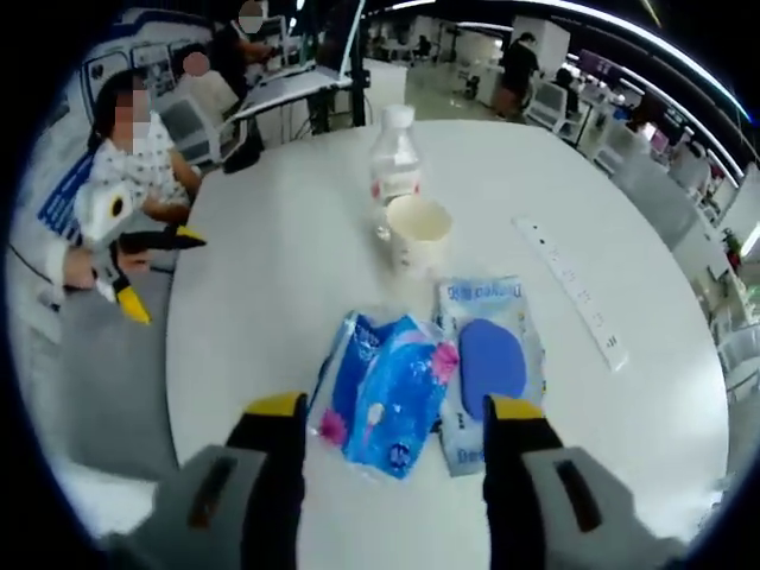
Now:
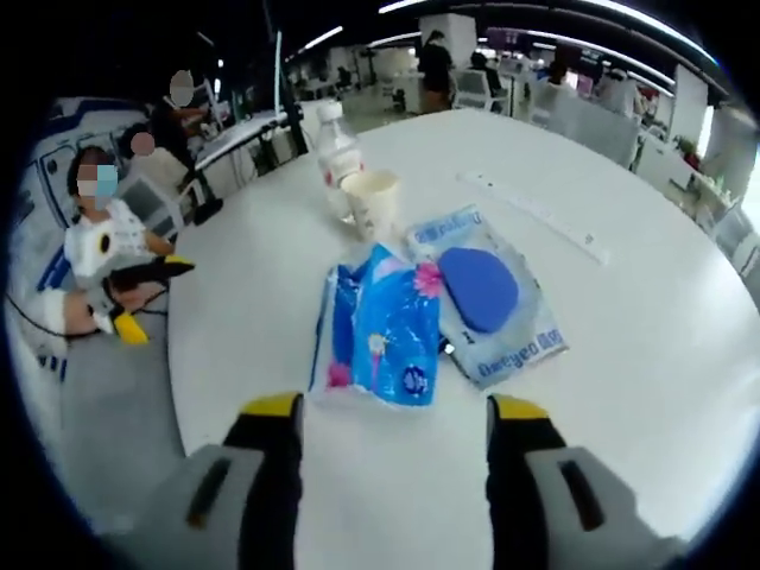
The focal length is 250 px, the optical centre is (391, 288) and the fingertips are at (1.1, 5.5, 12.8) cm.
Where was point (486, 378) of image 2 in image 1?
[460, 465]
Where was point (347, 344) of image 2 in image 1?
[347, 399]
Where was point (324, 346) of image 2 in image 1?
[325, 390]
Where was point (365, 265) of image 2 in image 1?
[387, 328]
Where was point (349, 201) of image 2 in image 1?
[391, 228]
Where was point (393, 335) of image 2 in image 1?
[393, 409]
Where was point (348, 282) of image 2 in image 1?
[366, 334]
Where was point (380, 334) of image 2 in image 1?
[381, 404]
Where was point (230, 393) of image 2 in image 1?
[223, 406]
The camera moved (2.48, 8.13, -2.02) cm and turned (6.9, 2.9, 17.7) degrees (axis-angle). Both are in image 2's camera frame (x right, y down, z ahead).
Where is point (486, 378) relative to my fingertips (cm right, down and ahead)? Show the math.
In image 1: (460, 465)
Lens distortion: too large to triangulate
Estimated depth ≈ 18.4 cm
Right of the camera ≈ 7.7 cm
Down from the camera ≈ 7.4 cm
From the fingertips = (right, down, depth) - fingertips = (7.7, 7.4, 18.4) - (1.1, 5.5, 12.8) = (6.6, 1.9, 5.6) cm
Between the fingers? no
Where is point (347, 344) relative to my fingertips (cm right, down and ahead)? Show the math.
In image 1: (347, 399)
Lens distortion: too large to triangulate
Estimated depth ≈ 20.6 cm
Right of the camera ≈ -3.7 cm
Down from the camera ≈ 4.8 cm
From the fingertips = (right, down, depth) - fingertips = (-3.7, 4.8, 20.6) - (1.1, 5.5, 12.8) = (-4.8, -0.7, 7.8) cm
Between the fingers? no
